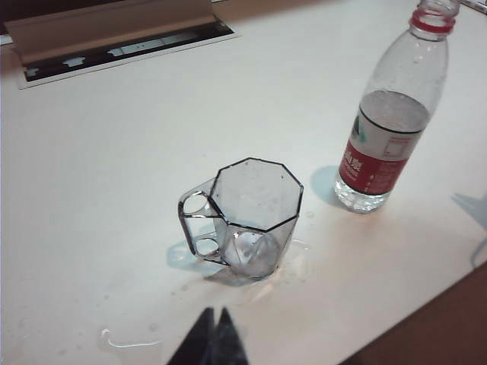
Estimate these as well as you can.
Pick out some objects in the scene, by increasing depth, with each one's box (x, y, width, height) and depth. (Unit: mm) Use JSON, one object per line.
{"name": "clear plastic water bottle", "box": [335, 0, 125, 214], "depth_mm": 297}
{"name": "clear plastic mug", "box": [178, 158, 126, 121], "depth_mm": 368}

